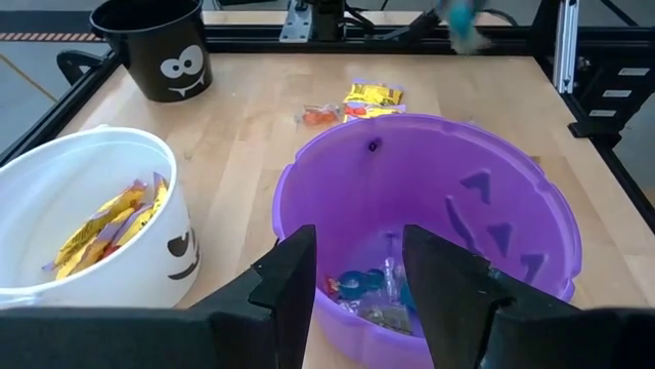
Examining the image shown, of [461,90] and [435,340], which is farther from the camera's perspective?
[461,90]

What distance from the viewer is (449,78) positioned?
0.53m

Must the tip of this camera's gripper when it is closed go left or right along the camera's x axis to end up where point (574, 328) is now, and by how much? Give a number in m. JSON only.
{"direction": "right", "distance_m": 0.021}

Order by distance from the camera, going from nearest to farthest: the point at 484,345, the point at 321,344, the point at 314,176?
1. the point at 484,345
2. the point at 314,176
3. the point at 321,344

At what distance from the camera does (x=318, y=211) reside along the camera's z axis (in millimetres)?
265

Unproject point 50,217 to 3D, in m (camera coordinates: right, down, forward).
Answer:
(-0.241, 0.026, 0.283)

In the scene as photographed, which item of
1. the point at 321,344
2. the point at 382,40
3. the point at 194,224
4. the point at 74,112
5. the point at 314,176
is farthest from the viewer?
the point at 382,40

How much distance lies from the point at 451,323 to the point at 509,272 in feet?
0.66

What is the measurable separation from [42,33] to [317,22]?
3.26m

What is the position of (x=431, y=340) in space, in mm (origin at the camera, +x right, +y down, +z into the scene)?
(27, 40, 87)

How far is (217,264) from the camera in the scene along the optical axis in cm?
32.5

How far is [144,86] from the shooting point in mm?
485

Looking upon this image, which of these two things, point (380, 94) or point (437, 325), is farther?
point (380, 94)

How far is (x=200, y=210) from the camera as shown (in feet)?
1.21

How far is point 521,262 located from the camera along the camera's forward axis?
0.23 meters

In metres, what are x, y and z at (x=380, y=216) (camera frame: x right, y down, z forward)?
(0.049, 0.028, 0.324)

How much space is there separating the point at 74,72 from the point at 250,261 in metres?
0.50

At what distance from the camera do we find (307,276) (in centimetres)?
8.7

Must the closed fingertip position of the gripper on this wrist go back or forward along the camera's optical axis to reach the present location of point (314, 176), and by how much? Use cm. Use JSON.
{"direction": "forward", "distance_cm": 13.9}

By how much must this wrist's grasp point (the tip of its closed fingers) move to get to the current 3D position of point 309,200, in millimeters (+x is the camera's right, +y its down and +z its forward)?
(-25, -10, 138)

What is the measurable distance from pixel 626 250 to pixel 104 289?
1.499 ft

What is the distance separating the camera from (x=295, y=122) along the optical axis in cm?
46.7

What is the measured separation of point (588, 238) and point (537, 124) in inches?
7.24

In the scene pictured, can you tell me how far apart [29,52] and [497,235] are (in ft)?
11.11

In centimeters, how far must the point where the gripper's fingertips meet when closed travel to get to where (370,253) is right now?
21.8

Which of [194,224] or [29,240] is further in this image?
[194,224]

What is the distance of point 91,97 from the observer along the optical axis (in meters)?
0.52
